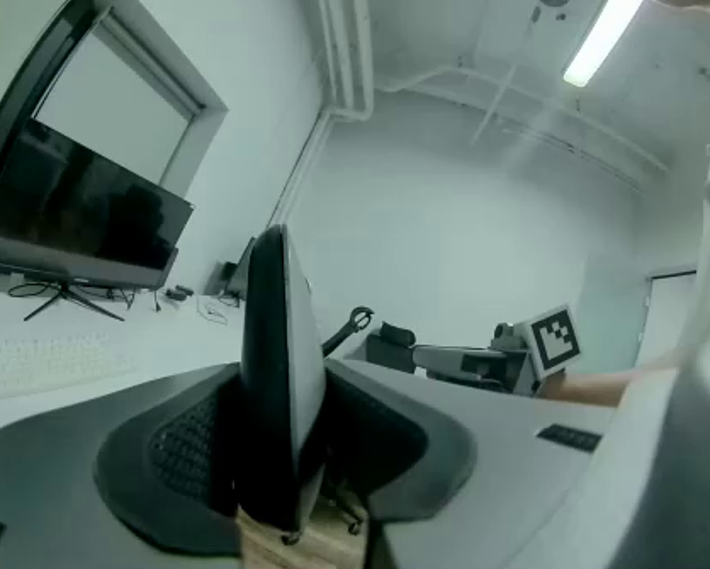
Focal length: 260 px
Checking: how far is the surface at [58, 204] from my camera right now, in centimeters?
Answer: In camera coordinates, the surface at [58, 204] has a depth of 32.0 cm.
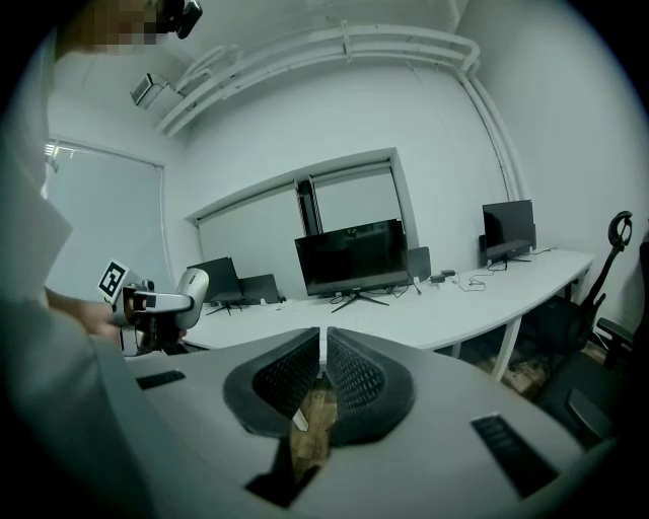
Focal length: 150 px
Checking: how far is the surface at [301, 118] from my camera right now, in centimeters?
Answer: In camera coordinates, the surface at [301, 118] has a depth of 102.5 cm.
